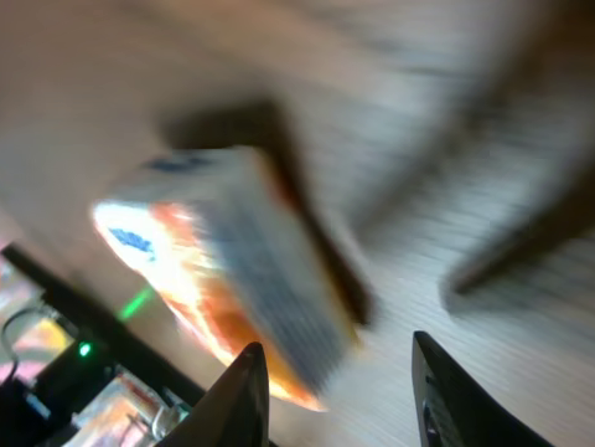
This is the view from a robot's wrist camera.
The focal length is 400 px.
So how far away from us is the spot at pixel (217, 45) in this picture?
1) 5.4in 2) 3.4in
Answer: 2)
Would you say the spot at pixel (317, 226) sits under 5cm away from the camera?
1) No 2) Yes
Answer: 1)
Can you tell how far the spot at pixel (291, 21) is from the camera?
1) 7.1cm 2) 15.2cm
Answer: 1)
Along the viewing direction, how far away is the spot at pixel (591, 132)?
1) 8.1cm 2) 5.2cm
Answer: 2)
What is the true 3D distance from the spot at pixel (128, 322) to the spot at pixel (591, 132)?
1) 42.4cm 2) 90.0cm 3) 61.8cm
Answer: 1)
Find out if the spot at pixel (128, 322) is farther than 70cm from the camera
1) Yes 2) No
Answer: 2)
